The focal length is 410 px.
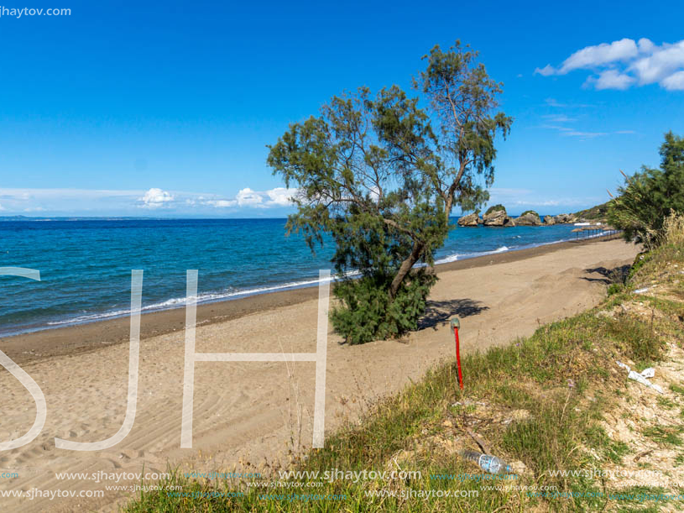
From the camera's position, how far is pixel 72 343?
13.8 metres

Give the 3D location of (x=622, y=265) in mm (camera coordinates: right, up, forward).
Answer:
(17126, -561, 25355)

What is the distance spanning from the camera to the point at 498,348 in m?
7.71

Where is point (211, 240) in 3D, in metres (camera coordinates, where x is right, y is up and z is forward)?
(-20.70, 2.53, 63.98)

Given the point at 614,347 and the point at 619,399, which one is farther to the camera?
the point at 614,347

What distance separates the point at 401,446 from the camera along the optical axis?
15.1ft

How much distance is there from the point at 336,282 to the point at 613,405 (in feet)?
26.8

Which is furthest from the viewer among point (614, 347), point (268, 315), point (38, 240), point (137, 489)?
point (38, 240)

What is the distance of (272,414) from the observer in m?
7.75

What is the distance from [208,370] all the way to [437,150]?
28.7 ft

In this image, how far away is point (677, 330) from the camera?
7.63m

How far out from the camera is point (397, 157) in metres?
11.8

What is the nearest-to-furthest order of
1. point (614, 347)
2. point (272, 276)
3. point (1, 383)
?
point (614, 347) < point (1, 383) < point (272, 276)

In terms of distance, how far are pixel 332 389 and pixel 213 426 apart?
2.59 meters

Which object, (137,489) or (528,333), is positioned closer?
(137,489)

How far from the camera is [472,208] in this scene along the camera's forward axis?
12005 millimetres

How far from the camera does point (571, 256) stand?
33.3 meters

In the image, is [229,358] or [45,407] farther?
[229,358]

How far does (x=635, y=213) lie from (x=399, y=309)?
44.7 ft

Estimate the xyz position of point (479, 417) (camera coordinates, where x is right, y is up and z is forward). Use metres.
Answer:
(1.68, -1.97, 5.03)

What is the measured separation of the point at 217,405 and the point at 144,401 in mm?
1678

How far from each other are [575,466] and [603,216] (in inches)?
806

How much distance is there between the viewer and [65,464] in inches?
241
